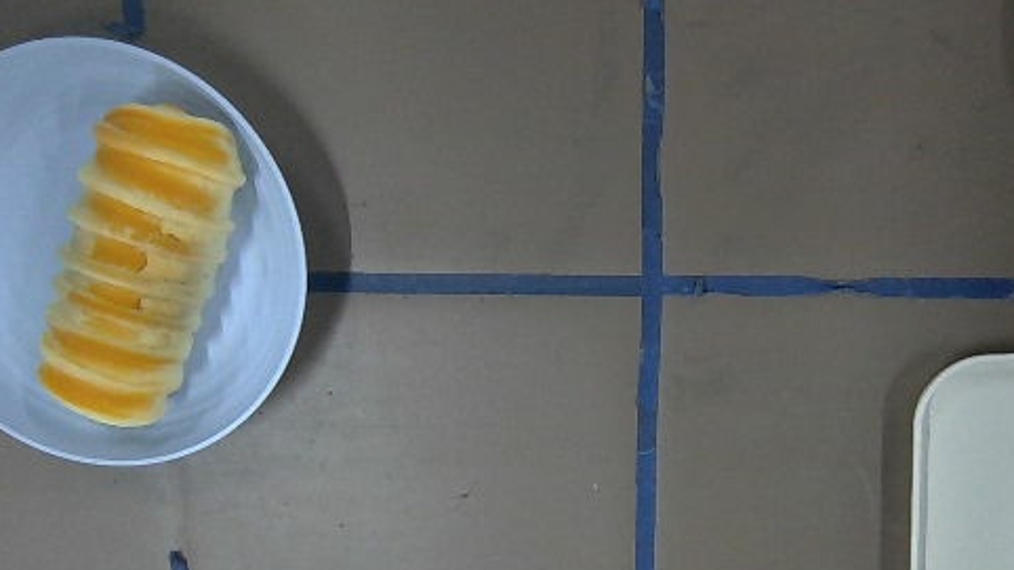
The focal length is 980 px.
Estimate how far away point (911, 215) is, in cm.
46.6
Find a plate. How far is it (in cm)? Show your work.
Location: (9, 123)
Edges: (117, 43), (117, 463)
Span in pixels = 463 − 43 = 420 px
Physical span ≈ 20.1 cm
Distance = focal length × physical span / span in pixels = 980 × 20.1 / 420 = 46.9 cm
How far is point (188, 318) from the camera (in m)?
0.467
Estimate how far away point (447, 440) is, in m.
0.500
